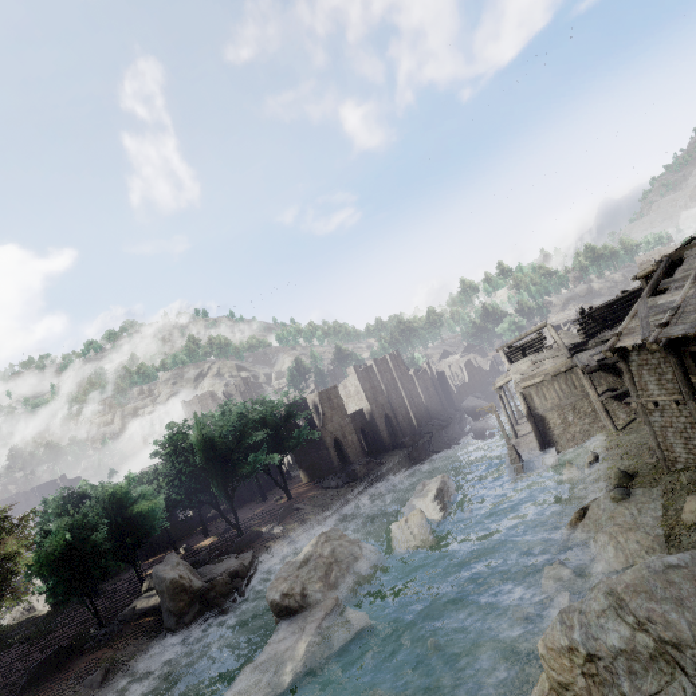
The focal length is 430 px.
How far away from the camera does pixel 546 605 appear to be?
1727 cm

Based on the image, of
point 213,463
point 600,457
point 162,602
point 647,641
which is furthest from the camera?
point 213,463

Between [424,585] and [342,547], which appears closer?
[424,585]

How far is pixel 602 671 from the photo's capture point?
9668 mm

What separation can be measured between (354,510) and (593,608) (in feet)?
105

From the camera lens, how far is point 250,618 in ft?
86.3

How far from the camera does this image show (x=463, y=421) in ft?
224

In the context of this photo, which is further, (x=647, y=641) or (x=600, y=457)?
(x=600, y=457)

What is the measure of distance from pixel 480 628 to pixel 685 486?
10434 millimetres

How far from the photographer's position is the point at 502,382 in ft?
137

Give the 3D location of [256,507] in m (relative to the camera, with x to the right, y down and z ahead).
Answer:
(-10.58, 18.43, 49.58)

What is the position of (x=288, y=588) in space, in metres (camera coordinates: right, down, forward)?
(-3.15, 12.69, 22.89)

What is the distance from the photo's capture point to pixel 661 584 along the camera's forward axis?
33.2 ft

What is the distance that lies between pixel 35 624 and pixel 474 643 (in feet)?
122

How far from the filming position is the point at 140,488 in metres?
32.1

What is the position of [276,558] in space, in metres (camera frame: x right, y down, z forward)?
(-5.64, 16.57, 33.97)

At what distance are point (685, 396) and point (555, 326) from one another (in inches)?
2172

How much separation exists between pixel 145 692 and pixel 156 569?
749cm

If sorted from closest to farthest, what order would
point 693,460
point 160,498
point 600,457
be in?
point 693,460 → point 600,457 → point 160,498

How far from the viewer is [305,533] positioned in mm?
37953

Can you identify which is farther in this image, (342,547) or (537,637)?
(342,547)

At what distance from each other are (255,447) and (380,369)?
2455 cm

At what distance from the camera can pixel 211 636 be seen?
25010mm
